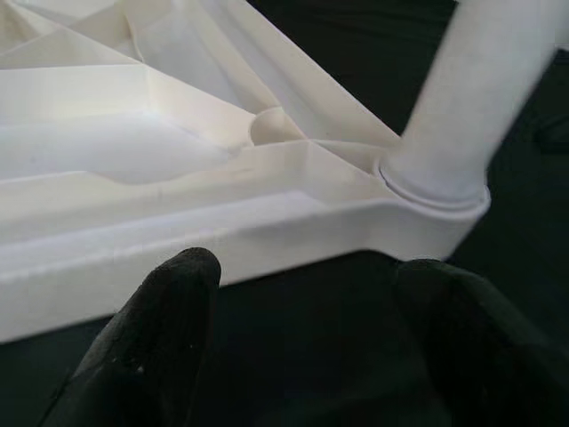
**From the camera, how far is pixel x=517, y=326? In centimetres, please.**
Close to 6.5 centimetres.

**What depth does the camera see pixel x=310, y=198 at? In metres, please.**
Approximately 0.160 metres.

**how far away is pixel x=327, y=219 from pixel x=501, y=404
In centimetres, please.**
Roughly 9.9 centimetres.

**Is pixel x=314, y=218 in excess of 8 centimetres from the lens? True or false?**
True.

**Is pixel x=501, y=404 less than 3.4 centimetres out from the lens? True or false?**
False.

